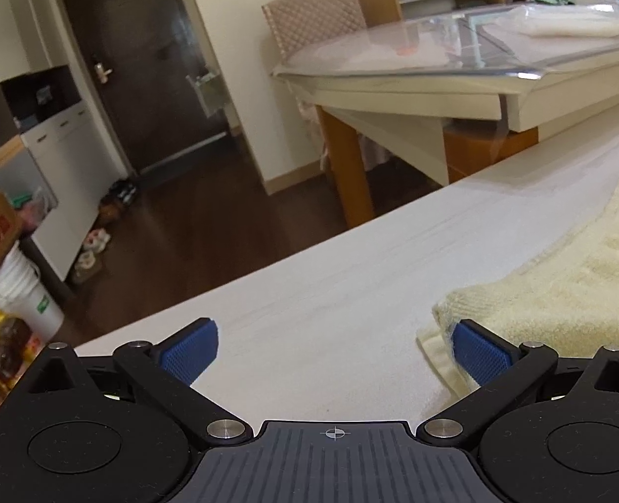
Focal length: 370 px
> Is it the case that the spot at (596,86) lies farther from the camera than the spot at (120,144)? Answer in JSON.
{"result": false}
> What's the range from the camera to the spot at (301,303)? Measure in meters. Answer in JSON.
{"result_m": 0.27}
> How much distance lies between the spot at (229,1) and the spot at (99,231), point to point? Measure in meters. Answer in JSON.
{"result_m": 1.57}
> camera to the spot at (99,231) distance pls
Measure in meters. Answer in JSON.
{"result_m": 2.10}
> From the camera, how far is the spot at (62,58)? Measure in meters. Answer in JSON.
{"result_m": 2.15}
